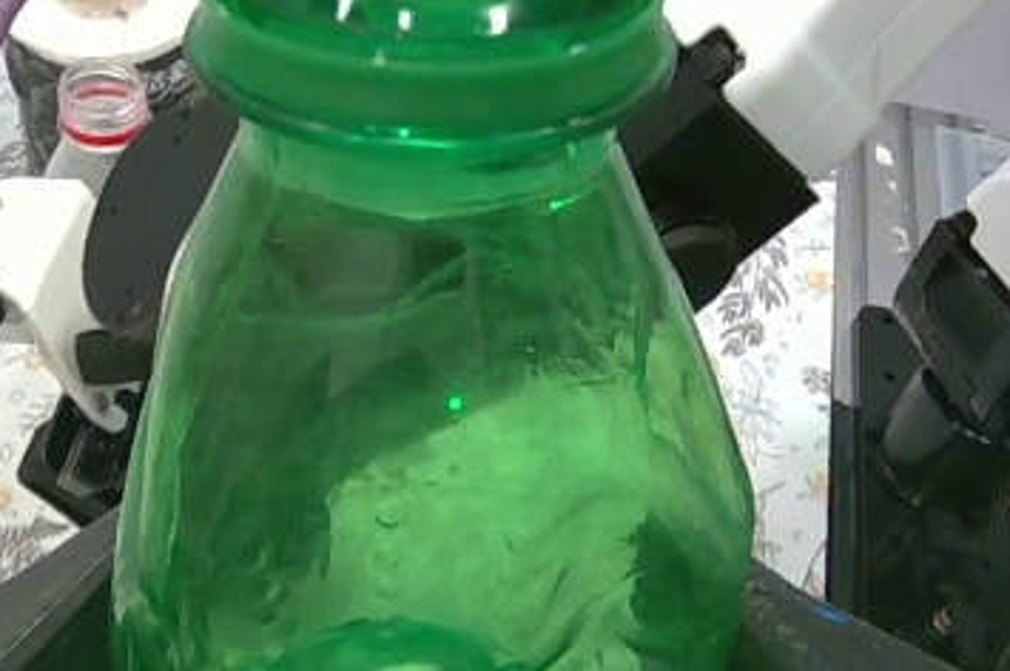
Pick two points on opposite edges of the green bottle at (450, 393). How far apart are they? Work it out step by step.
Actual size ≈ 4.3 cm
Edges: (149, 393), (718, 393)
Size in the image = 718 - 149 = 569 px
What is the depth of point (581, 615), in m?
0.080
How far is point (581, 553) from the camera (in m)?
0.078
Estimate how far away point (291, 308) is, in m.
0.071
